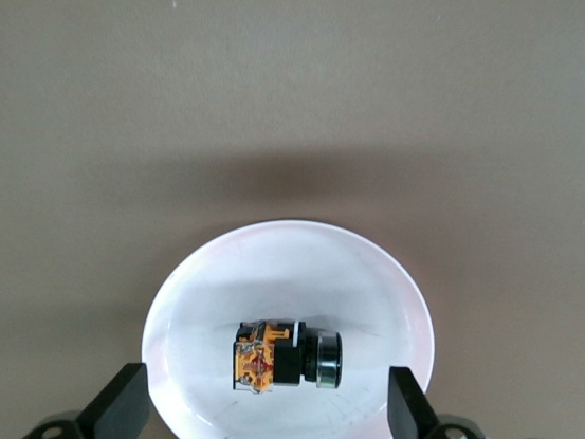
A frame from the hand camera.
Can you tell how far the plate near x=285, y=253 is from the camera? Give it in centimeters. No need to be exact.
26
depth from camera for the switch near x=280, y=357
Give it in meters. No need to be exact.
0.24
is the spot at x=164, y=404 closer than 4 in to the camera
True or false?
False.
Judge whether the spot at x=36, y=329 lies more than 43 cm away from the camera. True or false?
False.
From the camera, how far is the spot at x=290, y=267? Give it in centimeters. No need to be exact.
26
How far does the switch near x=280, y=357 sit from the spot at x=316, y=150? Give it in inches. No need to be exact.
5
